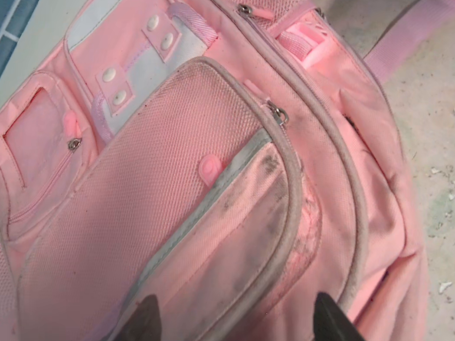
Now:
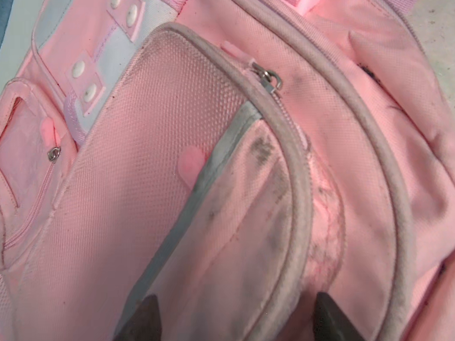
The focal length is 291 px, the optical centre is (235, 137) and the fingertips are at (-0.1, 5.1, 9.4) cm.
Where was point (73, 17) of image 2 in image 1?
[110, 30]
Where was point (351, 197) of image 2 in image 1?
[327, 208]
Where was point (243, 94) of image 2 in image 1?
[259, 122]
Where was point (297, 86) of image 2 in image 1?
[298, 123]
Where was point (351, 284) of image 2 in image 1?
[321, 270]
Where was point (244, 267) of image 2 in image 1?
[247, 246]
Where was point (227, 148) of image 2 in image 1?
[243, 159]
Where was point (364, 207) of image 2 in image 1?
[336, 216]
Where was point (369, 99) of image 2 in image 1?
[349, 141]
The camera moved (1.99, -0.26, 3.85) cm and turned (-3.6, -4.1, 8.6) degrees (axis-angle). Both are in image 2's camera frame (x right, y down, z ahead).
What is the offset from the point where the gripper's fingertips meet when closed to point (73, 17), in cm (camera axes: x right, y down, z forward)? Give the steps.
In image 1: (110, 30)
Lens distortion: small
With the camera's turn undone = (110, 30) rotated by (3.6, 4.1, -8.6) degrees = (116, 31)
Shift in x = 116 - 73 = 43 px
Pixels from centre = 116 - 235 = -119 px
Depth = (focal length * move right - pixels from centre * move ahead) / shift = (291 * 1.99 - (-119) * 3.85) / 43 = (579.09 - (-458.15)) / 43 = 1037.24 / 43 = 24.1 cm
Right of the camera ~ -13.4 cm
Down from the camera ~ -9.3 cm
Offset = (right, down, depth) - fingertips = (-13.4, -9.3, 24.1) - (-0.1, 5.1, 9.4) = (-13.3, -14.4, 14.7) cm
Would the fingertips close on that exact spot? no
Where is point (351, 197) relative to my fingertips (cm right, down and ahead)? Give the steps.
In image 1: (327, 208)
Lens distortion: small, but non-square pixels can throw off triangulation
Depth by eye ~ 10.2 cm
Right of the camera = (x - centre x) * depth / focal length = (351 - 235) * 10.2 / 291 = 4.1 cm
Down from the camera = (y - centre y) * depth / focal length = (197 - 137) * 10.2 / 291 = 2.1 cm
Offset = (right, down, depth) - fingertips = (4.1, 2.1, 10.2) - (-0.1, 5.1, 9.4) = (4.2, -3.0, 0.8) cm
Would the fingertips close on that exact spot? no
